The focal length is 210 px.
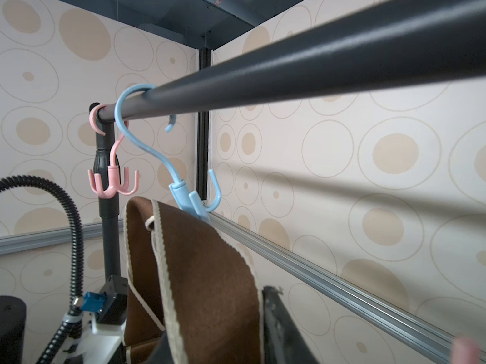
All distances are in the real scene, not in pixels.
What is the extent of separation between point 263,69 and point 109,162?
0.938 ft

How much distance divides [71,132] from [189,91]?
1.865 ft

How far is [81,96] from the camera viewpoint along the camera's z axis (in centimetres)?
49.6

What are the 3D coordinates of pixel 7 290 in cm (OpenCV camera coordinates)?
(-55.8, 24.1, 46.5)

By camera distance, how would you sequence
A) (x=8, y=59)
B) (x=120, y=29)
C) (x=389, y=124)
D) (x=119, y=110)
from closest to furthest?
(x=119, y=110), (x=389, y=124), (x=8, y=59), (x=120, y=29)

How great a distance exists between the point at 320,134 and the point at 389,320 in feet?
1.01

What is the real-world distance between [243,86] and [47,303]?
755 millimetres

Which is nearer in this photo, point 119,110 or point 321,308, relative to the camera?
point 119,110

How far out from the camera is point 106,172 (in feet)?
0.91

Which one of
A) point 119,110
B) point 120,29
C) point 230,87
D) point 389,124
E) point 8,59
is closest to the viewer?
point 230,87

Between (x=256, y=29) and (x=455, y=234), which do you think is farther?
(x=256, y=29)

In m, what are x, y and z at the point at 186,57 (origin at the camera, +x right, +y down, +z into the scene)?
(-0.184, -0.372, 0.654)

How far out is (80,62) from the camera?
0.48 m

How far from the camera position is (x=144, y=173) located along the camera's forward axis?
0.63 meters

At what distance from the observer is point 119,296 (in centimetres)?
20.8

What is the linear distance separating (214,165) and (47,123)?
1.470 ft

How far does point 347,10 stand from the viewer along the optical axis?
0.37 meters

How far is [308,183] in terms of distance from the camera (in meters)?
0.45

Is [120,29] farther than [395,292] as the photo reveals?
Yes

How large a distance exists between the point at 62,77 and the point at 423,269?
2.584 feet

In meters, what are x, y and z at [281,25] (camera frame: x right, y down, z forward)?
(0.083, -0.328, 0.470)

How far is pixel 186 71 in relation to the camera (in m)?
0.67

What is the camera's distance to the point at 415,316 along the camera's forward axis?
0.33m
